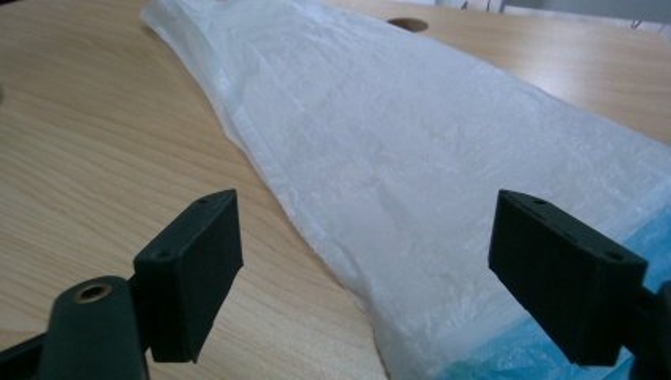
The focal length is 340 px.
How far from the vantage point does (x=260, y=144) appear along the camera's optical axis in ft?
0.754

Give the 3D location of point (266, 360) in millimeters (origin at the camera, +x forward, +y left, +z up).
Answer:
(132, 26, -65)

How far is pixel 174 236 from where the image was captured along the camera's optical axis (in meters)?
0.071

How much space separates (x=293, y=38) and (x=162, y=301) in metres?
0.352

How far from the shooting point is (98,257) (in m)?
0.168

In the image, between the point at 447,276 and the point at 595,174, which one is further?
the point at 595,174

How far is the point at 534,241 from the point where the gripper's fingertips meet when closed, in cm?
5.0

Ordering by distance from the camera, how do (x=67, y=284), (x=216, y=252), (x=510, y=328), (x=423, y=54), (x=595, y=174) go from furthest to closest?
(x=423, y=54), (x=595, y=174), (x=67, y=284), (x=510, y=328), (x=216, y=252)

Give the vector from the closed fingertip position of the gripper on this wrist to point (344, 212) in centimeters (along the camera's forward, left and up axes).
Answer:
(7.2, 0.4, -0.4)

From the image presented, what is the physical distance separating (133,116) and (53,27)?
0.275 m

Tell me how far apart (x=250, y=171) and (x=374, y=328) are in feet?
0.393

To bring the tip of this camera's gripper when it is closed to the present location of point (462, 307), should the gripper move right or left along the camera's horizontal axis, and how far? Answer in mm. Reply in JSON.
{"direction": "right", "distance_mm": 45}

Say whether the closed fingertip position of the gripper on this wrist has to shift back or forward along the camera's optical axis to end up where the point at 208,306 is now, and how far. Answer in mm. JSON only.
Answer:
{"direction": "back", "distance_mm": 37}

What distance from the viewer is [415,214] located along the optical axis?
0.183 metres

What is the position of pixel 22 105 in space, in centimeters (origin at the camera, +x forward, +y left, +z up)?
(27.8, 25.4, 7.0)

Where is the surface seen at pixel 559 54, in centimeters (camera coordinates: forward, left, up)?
(32.2, -21.3, 12.9)

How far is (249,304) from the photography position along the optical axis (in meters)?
0.149

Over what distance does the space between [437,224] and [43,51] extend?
0.435 meters

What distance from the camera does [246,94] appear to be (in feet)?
0.923

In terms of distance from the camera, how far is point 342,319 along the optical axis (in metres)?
0.143

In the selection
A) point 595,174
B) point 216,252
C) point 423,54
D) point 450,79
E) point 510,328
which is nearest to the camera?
point 216,252

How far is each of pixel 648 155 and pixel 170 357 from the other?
0.269m

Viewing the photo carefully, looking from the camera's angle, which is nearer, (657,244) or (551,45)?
(657,244)

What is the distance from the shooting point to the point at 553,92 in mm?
271

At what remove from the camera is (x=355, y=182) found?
0.202 metres

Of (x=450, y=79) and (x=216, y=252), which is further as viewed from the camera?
(x=450, y=79)

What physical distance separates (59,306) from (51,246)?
0.154 metres
